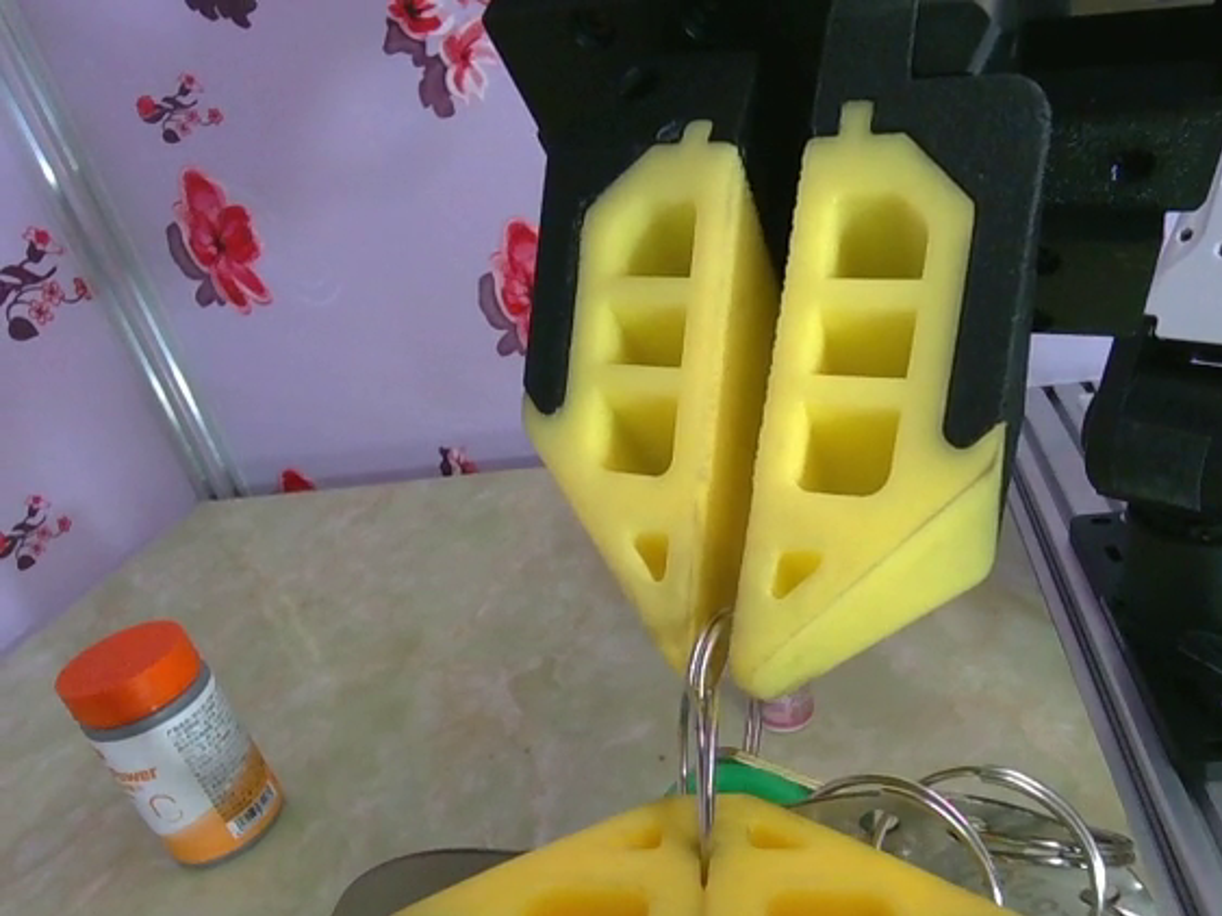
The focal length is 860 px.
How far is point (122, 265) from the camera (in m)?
0.737
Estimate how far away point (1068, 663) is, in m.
0.423
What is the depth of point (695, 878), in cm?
7.2
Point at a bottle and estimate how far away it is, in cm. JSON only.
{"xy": [142, 693], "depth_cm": 35.4}
